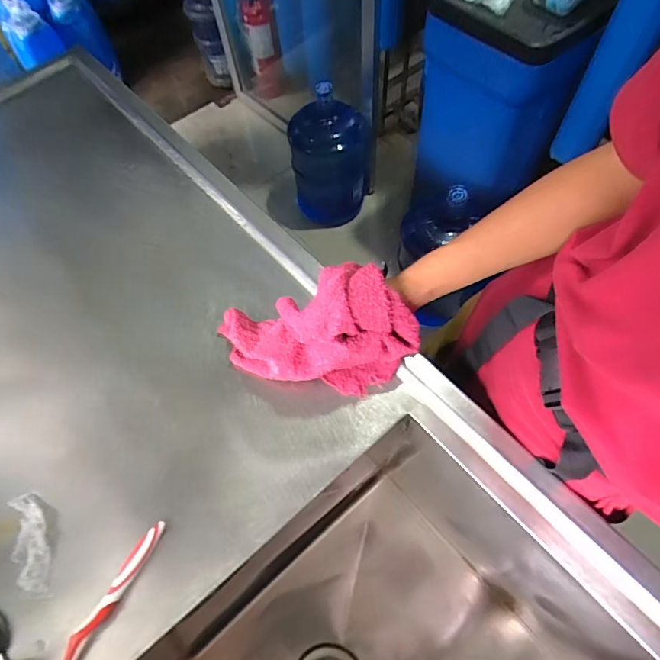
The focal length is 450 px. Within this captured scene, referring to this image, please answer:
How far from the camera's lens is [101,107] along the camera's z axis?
0.72 metres

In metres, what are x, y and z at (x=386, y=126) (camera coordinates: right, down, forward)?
(0.235, -0.853, 1.873)

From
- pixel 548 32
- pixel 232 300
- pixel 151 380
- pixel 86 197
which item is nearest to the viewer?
pixel 151 380

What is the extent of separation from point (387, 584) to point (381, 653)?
91 mm

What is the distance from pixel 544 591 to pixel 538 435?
18.7cm

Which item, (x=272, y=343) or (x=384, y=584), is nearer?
(x=272, y=343)

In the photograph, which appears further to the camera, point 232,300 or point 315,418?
point 232,300

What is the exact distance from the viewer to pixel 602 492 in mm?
423

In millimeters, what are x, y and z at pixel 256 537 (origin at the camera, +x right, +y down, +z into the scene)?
(-72, 202, 433)

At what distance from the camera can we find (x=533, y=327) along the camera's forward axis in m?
0.43

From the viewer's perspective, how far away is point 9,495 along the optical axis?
466mm

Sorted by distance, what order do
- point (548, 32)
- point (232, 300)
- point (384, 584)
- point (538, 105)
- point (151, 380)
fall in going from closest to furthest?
point (151, 380)
point (232, 300)
point (384, 584)
point (548, 32)
point (538, 105)

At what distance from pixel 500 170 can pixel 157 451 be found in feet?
3.64

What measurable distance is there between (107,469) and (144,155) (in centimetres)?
47.3

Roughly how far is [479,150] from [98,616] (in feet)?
3.79

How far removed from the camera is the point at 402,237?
1.28 meters

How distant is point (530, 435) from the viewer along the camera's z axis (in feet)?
1.47

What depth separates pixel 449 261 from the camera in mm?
451

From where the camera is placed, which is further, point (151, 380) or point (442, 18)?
point (442, 18)

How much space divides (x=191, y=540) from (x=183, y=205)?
1.439 ft

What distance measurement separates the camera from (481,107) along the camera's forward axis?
103.3 cm

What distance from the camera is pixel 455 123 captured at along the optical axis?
1111 mm

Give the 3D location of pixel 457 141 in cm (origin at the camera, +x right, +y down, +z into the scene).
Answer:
(32.3, -47.9, 114.3)
